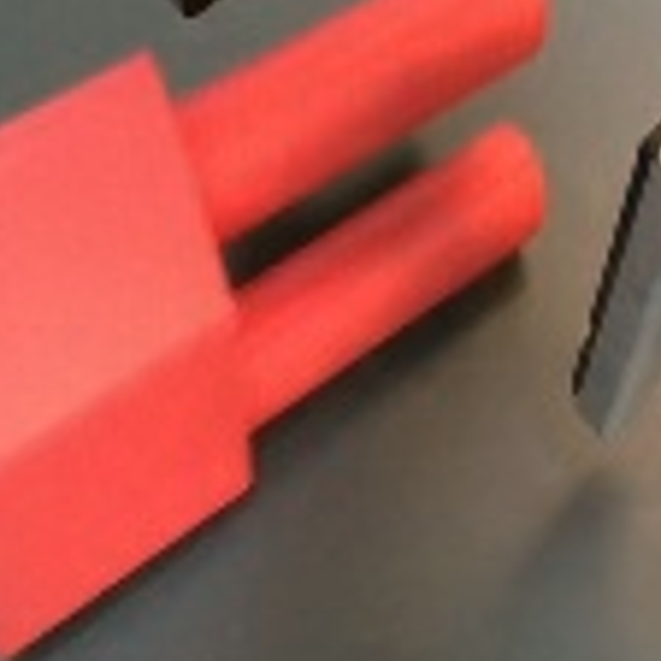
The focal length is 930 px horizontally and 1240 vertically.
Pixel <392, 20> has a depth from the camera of 13.0 cm.
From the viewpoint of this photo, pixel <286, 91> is 12.4 cm away.
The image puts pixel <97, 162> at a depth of 10.8 cm.
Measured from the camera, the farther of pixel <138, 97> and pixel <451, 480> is pixel <451, 480>.
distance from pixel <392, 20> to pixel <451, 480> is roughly 5.4 cm
